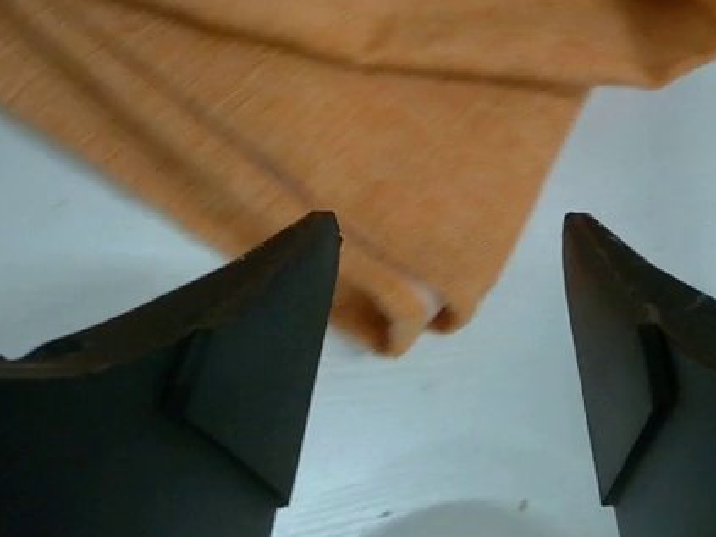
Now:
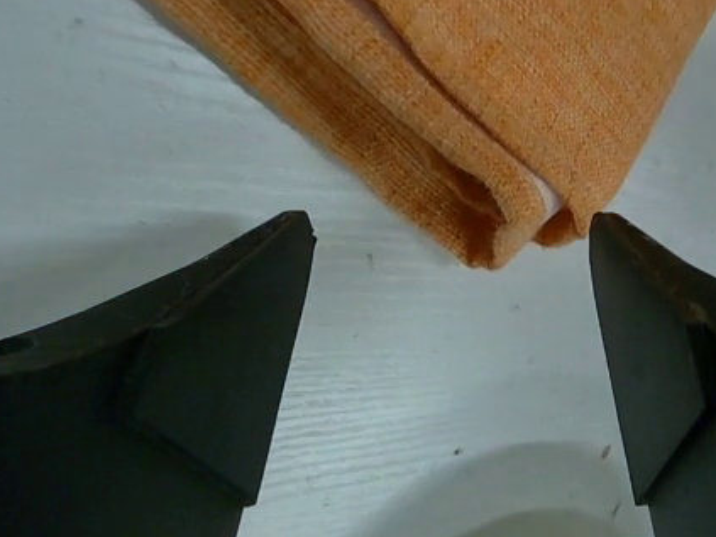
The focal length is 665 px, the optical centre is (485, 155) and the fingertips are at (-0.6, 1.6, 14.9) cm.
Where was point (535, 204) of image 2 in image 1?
[416, 304]
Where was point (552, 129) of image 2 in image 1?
[432, 243]
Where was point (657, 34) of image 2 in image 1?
[518, 156]
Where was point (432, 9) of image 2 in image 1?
[327, 164]
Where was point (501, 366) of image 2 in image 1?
[420, 436]
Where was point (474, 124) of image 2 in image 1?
[364, 248]
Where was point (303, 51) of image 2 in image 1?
[230, 206]
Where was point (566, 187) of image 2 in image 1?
[445, 287]
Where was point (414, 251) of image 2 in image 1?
[333, 347]
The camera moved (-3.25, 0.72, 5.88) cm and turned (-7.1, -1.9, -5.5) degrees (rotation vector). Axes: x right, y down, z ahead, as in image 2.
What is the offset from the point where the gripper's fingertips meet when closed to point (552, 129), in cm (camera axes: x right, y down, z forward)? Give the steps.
In image 1: (432, 243)
Lens distortion: small
Without the rotation = (432, 243) rotated by (7.1, 1.9, 5.5) degrees = (450, 156)
Parallax in x = 450 - 552 = -102 px
Pixels from centre = 450 - 485 = -35 px
Depth = (focal length * move right - pixels from centre * move ahead) / parallax = (665 * (-3.25) - (-35) * 5.88) / (-102) = (-2161.25 - (-205.8)) / (-102) = -1955.45 / (-102) = 19.2 cm
Right of the camera = (x - centre x) * depth / focal length = (552 - 485) * 19.2 / 665 = 1.9 cm
Down from the camera = (y - centre y) * depth / focal length = (129 - 155) * 19.2 / 665 = -0.8 cm
Offset = (right, down, depth) - fingertips = (1.9, -0.8, 19.2) - (-0.6, 1.6, 14.9) = (2.5, -2.4, 4.3) cm
Between the fingers? no
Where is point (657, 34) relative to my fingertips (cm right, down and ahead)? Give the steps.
In image 1: (518, 156)
Lens distortion: small
Without the rotation = (518, 156) rotated by (7.1, 1.9, 5.5) degrees = (544, 77)
Parallax in x = 544 - 657 = -113 px
Pixels from centre = 544 - 485 = 59 px
Depth = (focal length * move right - pixels from centre * move ahead) / parallax = (665 * (-3.25) - 59 * 5.88) / (-113) = (-2161.25 - 346.92) / (-113) = -2508.17 / (-113) = 22.2 cm
Right of the camera = (x - centre x) * depth / focal length = (657 - 485) * 22.2 / 665 = 5.7 cm
Down from the camera = (y - centre y) * depth / focal length = (34 - 155) * 22.2 / 665 = -4.0 cm
Offset = (right, down, depth) - fingertips = (5.7, -4.0, 22.2) - (-0.6, 1.6, 14.9) = (6.3, -5.6, 7.3) cm
Between the fingers? no
